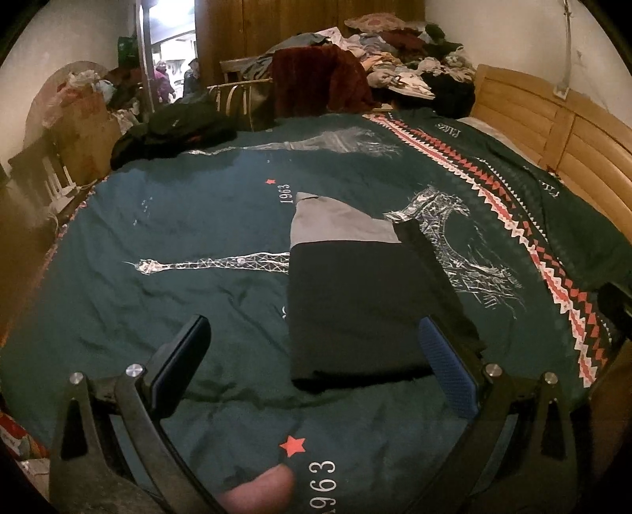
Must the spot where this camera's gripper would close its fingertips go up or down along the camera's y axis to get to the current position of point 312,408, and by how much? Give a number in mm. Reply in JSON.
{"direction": "down", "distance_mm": 154}

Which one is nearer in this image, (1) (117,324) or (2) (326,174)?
(1) (117,324)

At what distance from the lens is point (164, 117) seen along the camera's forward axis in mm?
770

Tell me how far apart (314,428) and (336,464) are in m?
0.056

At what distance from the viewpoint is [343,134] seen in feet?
3.009

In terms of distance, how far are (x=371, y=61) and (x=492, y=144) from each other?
3.606 ft

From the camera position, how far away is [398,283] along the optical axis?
36.1 cm

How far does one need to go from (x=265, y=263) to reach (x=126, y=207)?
50.6 centimetres

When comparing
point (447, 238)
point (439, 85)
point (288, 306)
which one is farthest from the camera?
point (439, 85)

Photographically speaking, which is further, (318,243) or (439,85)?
(439,85)

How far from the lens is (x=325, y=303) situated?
0.337 meters

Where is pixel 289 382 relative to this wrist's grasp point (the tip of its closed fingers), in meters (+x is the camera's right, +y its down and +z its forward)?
(-0.031, 0.129, 0.153)

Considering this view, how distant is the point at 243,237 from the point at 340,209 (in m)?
0.211

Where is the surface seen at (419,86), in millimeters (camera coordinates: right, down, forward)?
(683, -1094, 1183)

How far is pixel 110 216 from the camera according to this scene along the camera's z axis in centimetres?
52.1

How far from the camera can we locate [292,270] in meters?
0.390

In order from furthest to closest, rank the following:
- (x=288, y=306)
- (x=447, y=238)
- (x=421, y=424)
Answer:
(x=447, y=238), (x=288, y=306), (x=421, y=424)

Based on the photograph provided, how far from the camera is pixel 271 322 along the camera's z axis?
34.0 cm

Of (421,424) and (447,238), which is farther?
(447,238)

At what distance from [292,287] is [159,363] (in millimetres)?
296

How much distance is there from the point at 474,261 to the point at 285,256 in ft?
1.253

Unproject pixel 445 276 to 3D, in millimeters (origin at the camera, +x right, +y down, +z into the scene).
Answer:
(239, 37, 395)

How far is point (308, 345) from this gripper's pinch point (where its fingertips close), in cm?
18.2

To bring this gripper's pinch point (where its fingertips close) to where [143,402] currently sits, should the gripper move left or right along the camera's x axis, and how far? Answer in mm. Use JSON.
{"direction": "left", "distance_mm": 54}

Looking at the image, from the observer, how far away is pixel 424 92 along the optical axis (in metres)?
1.169

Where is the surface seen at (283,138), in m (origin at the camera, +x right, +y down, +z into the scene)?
(-0.121, -0.469, 0.896)

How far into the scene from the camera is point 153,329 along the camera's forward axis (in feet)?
1.018
